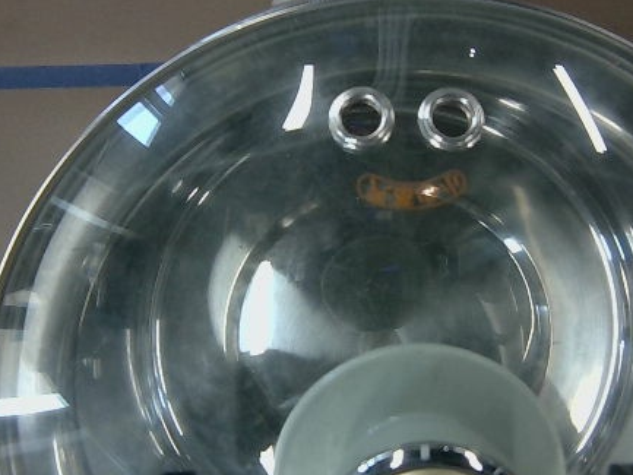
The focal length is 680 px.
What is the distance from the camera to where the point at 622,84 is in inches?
6.90

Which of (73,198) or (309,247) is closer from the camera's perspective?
(73,198)

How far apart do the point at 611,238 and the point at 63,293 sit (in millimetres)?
174

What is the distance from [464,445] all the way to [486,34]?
10.5cm

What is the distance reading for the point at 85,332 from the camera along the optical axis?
8.22 inches

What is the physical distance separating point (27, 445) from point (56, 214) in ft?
0.221

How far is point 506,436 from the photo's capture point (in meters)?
0.151

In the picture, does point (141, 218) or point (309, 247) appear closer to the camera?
point (141, 218)

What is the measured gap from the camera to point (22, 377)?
19.4cm

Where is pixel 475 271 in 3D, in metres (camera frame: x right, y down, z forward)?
(0.063, 0.013, 0.262)

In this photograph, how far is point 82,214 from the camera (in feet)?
0.629

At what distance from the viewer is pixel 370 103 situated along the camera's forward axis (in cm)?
20.2

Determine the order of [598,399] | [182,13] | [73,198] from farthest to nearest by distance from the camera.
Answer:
[182,13]
[598,399]
[73,198]

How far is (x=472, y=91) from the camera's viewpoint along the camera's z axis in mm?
196

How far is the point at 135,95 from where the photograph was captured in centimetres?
18.0

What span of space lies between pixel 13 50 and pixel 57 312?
17.0 centimetres

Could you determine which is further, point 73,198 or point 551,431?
point 73,198

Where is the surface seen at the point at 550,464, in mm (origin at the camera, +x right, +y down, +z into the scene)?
(54, 52, 154)

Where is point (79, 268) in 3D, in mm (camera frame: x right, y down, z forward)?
(-68, 9, 198)

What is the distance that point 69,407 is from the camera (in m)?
0.207

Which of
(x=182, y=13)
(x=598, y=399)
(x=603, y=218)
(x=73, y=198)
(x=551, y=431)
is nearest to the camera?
(x=551, y=431)

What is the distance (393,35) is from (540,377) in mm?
157

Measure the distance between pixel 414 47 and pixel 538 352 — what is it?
0.141 meters
